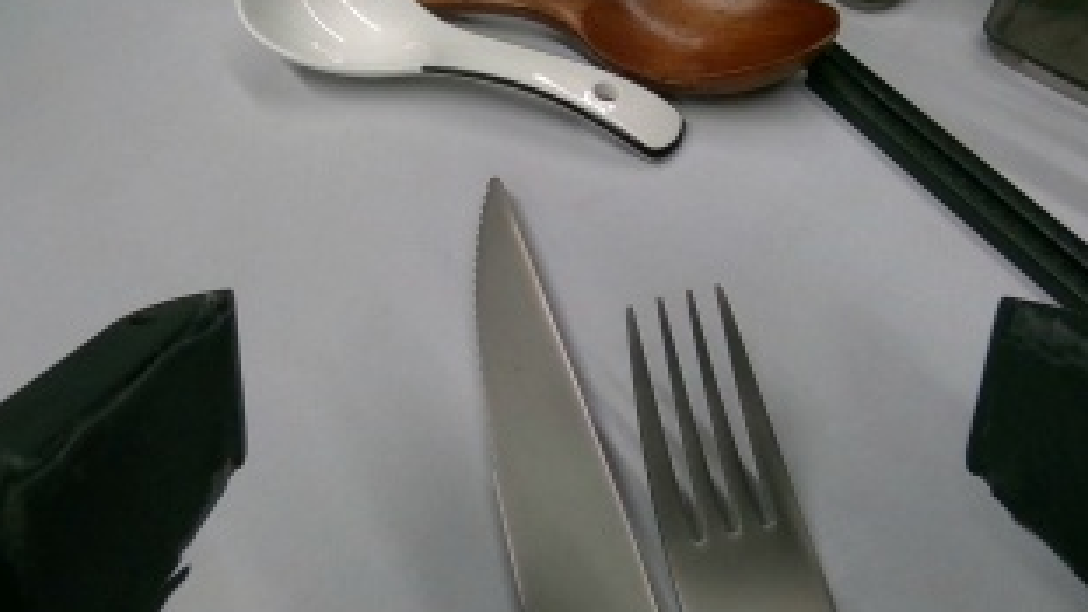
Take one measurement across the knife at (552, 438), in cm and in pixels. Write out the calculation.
Real size ≈ 1.8 cm
Opposite edges: (494, 459), (590, 426)
Size in the image = √((590 - 494)² + (459 - 426)²) = 102 px
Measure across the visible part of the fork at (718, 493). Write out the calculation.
Real size ≈ 2.3 cm
Opposite edges: (658, 514), (784, 472)
Size in the image = √((784 - 658)² + (514 - 472)²) = 133 px
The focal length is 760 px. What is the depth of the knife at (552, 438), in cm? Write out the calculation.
Distance = focal length × real size / size in the image = 760 × 1.8 / 102 = 13.4 cm
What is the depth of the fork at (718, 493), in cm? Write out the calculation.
Distance = focal length × real size / size in the image = 760 × 2.3 / 133 = 13.1 cm
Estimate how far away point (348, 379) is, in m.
0.155
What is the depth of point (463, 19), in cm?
22.8
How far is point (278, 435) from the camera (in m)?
0.149
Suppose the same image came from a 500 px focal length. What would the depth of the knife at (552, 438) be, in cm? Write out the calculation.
Distance = focal length × real size / size in the image = 500 × 1.8 / 102 = 8.8 cm
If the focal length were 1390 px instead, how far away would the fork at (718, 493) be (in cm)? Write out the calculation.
Distance = focal length × real size / size in the image = 1390 × 2.3 / 133 = 24.0 cm
